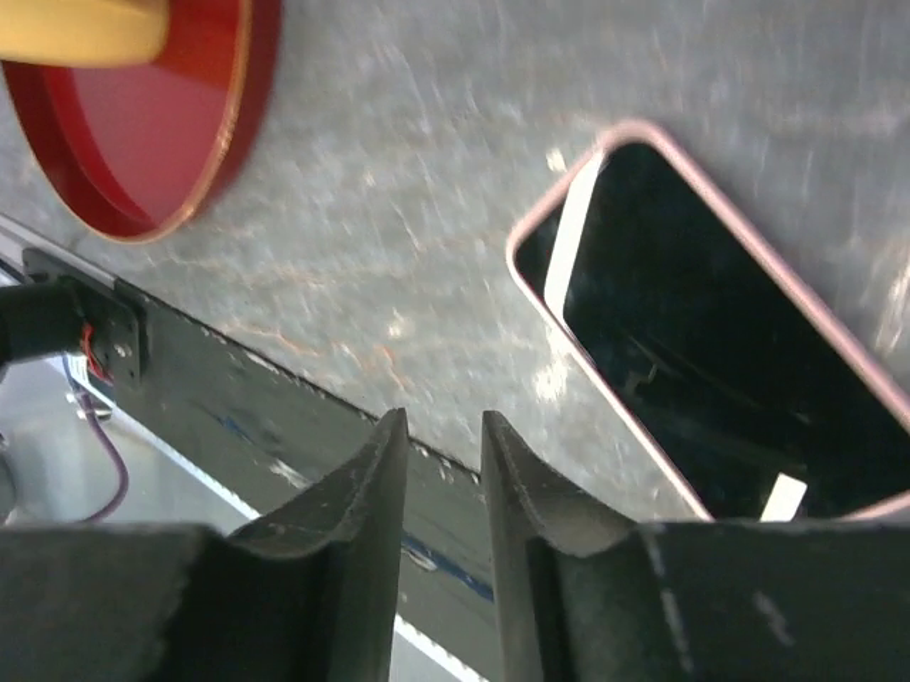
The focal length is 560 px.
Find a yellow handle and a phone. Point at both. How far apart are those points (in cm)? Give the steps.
Yellow handle: pixel (74, 34), depth ≈ 28.8 cm
Phone: pixel (750, 394), depth ≈ 18.7 cm
Difference in the image plane ≈ 34.7 cm
Depth difference = 28.8 − 18.7 = 10.1 cm
Total distance = √(difference in the image plane² + depth difference²) = √(34.7² + 10.1²) = 36.1 cm
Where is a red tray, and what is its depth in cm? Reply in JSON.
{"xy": [134, 142], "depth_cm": 38.0}
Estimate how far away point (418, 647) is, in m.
0.327
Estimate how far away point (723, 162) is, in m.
0.186
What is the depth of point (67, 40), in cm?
28.9
